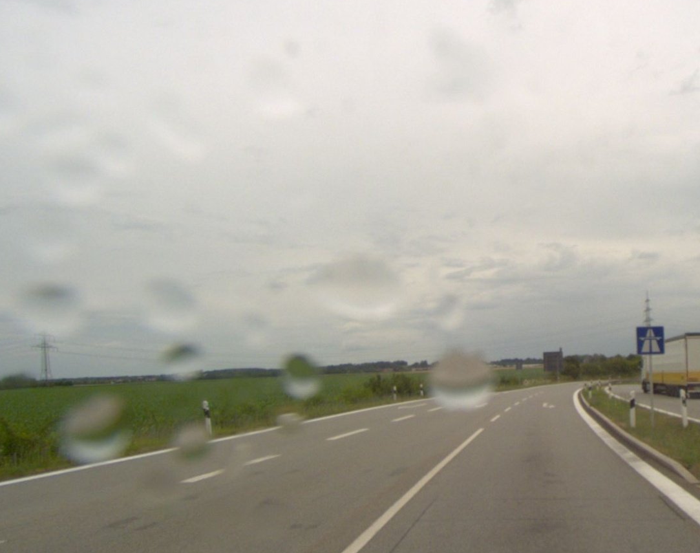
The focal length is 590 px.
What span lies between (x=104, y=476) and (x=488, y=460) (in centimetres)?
710

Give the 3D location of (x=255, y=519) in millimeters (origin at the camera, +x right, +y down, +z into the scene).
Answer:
(-1064, 2853, 7147)

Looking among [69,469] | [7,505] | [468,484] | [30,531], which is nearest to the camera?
[30,531]

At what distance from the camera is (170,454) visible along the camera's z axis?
1510 cm

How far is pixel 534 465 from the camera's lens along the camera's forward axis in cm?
981

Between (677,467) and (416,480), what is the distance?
4.28m

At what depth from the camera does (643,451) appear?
33.4 feet

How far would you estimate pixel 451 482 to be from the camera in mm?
8715

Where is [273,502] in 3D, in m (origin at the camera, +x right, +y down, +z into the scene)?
(-0.99, 3.04, 8.17)

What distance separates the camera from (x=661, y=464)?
28.1ft

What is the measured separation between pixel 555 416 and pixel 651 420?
14.7ft

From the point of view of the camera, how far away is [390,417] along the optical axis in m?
23.2

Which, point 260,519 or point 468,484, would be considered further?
point 468,484

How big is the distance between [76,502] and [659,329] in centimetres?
1398

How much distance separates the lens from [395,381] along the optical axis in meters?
43.8

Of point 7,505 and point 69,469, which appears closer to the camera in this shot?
point 7,505

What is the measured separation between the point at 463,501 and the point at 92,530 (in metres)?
4.23

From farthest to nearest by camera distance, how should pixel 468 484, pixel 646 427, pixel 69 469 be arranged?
pixel 646 427 > pixel 69 469 > pixel 468 484

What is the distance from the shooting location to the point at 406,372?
153ft

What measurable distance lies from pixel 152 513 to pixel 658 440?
10.4 meters

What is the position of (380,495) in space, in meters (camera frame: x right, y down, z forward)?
(0.42, 3.02, 8.04)

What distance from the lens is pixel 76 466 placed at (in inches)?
542

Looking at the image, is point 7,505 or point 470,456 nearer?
point 7,505
